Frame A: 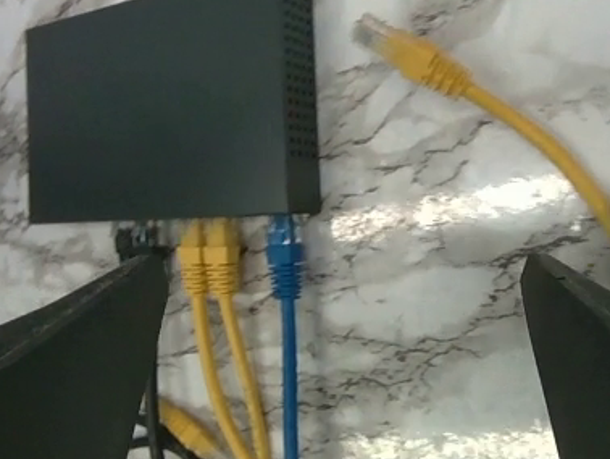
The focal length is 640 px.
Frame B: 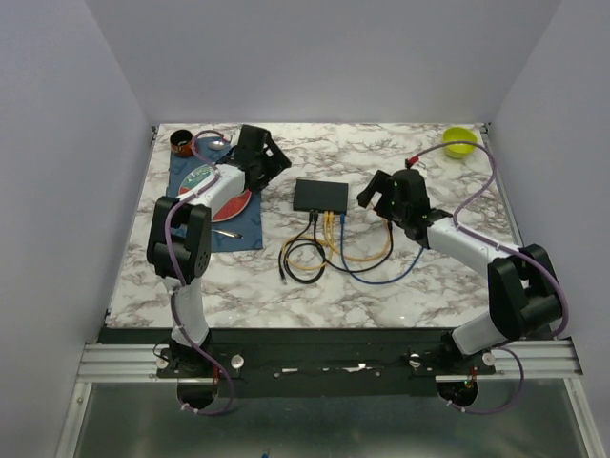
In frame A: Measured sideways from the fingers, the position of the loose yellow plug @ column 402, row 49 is 1.9 centimetres right.
